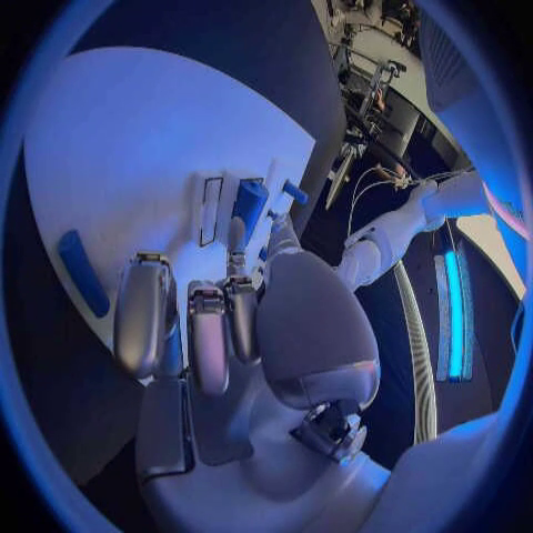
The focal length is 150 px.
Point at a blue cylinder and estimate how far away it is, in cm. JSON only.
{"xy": [252, 197], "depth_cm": 13.1}
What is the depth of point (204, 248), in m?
0.157
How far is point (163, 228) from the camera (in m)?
0.101
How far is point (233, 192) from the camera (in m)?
0.134
